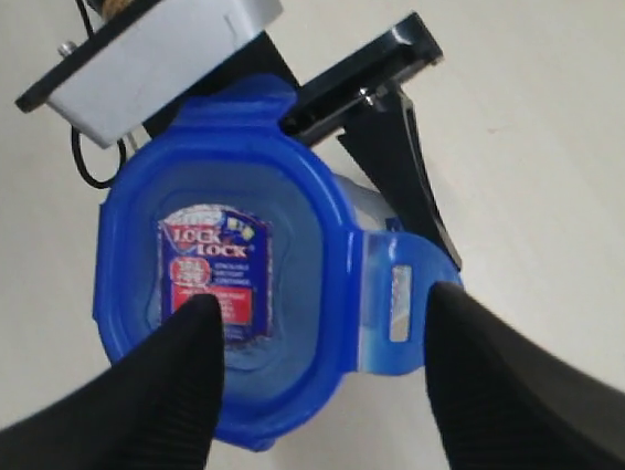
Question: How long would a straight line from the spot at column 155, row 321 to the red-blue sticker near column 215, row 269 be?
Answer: Approx. 2.4 cm.

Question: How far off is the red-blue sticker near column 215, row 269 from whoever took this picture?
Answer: Approx. 14.2 cm.

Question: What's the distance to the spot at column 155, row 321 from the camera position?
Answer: Approx. 14.9 cm.

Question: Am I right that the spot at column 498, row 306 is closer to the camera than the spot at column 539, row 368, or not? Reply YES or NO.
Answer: NO.

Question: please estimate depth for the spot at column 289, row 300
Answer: Approx. 13.9 cm.

